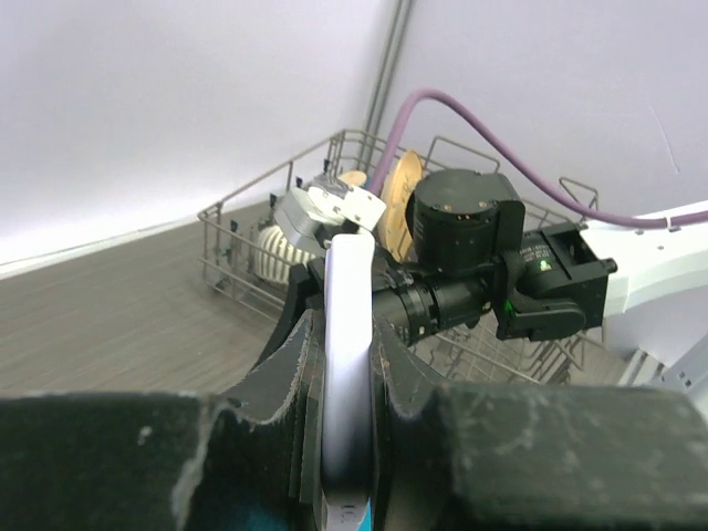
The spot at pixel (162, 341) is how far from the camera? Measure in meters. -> Maybe 0.588 meters.
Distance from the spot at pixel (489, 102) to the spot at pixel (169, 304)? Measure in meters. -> Roughly 0.687 meters.
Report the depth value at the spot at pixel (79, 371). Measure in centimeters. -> The depth is 52.9 centimeters.
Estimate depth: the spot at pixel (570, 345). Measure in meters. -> Looks like 0.729 meters.
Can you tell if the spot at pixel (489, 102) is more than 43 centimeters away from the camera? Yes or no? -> yes
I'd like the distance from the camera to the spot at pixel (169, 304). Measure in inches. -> Somewhere near 25.1 inches.
